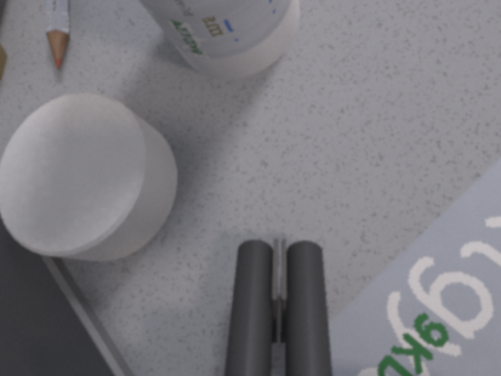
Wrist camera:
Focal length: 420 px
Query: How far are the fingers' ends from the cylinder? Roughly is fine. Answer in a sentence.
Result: The fingertips are 7 centimetres from the cylinder.
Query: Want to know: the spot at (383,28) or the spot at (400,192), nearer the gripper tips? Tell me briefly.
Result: The spot at (400,192).
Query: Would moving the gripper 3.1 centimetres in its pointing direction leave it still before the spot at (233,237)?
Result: Nope.
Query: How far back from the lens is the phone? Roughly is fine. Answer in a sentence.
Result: Its depth is about 15 centimetres.
